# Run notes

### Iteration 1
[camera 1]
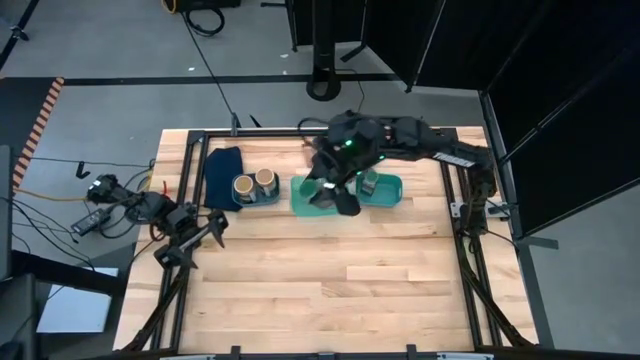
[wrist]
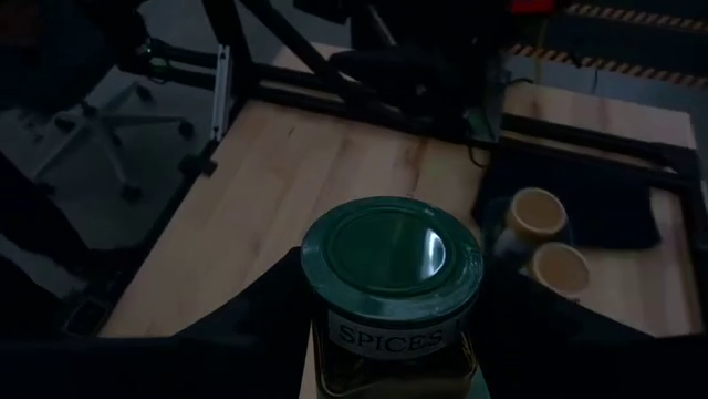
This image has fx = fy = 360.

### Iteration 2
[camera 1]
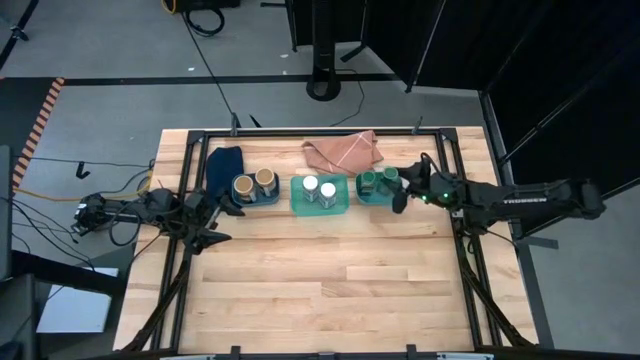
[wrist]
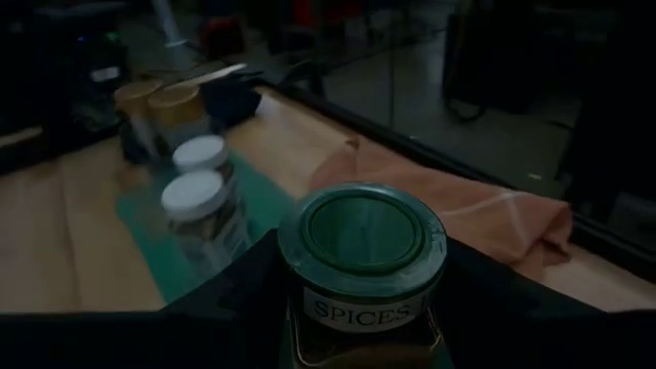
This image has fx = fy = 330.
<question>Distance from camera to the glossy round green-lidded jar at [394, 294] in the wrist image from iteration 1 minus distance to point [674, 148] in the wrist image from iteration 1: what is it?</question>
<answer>approx. -0.499 metres</answer>
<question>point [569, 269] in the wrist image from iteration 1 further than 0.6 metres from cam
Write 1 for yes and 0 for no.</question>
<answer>0</answer>
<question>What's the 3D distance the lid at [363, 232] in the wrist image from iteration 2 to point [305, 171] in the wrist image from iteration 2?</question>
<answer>approx. 0.360 metres</answer>
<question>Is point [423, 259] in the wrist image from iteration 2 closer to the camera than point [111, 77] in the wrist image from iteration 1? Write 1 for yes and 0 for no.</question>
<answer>1</answer>
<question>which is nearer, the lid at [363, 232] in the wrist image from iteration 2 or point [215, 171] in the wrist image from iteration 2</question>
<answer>the lid at [363, 232] in the wrist image from iteration 2</answer>
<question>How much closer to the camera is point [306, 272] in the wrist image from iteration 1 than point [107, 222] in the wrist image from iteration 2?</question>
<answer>0.315 metres</answer>
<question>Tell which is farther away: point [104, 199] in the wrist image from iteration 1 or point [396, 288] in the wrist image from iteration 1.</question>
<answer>point [104, 199] in the wrist image from iteration 1</answer>
